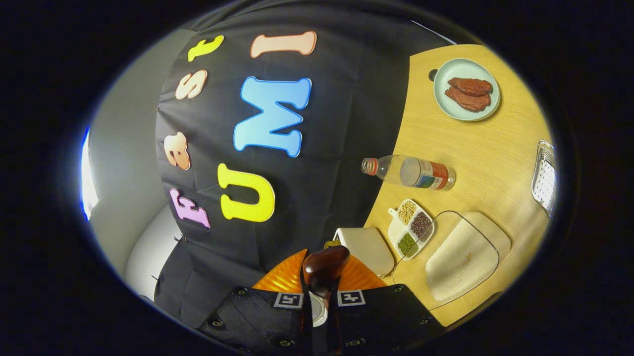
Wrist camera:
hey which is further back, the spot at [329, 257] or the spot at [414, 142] the spot at [414, 142]
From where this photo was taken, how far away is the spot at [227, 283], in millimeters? 733 mm
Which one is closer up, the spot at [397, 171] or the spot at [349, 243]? the spot at [397, 171]
